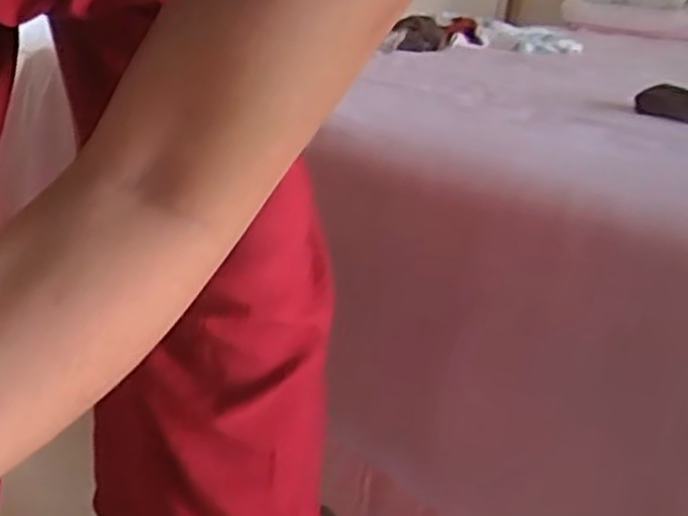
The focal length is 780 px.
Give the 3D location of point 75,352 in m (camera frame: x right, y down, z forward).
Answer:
(-0.089, 0.031, 0.251)

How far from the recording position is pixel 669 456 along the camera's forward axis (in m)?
0.547

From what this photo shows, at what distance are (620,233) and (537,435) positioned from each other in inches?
6.56

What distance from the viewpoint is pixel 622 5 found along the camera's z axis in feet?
6.755

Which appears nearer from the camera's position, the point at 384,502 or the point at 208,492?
the point at 208,492

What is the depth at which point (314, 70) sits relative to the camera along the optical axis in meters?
0.251

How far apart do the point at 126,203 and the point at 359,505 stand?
593mm

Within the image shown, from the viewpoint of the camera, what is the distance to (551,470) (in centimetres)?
62.0

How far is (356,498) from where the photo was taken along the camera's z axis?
791mm

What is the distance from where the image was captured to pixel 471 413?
666 mm

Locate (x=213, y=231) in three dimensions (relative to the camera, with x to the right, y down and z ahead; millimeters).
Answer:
(-46, -10, 274)

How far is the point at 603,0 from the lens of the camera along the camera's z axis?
2.107 metres

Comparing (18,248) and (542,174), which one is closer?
(18,248)

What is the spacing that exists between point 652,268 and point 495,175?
0.476 ft

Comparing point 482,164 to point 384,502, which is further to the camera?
point 384,502

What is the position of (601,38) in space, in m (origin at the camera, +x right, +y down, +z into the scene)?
(0.626, -0.540, 1.998)

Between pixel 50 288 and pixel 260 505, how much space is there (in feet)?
1.027

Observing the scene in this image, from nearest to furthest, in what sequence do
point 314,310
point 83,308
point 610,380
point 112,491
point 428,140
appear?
point 83,308 < point 314,310 < point 610,380 < point 112,491 < point 428,140

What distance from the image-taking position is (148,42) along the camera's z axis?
0.266 meters

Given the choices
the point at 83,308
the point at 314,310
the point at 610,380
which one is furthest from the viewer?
the point at 610,380

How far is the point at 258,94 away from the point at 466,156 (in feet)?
1.490

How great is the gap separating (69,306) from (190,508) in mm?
315

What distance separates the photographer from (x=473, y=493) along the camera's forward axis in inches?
27.06
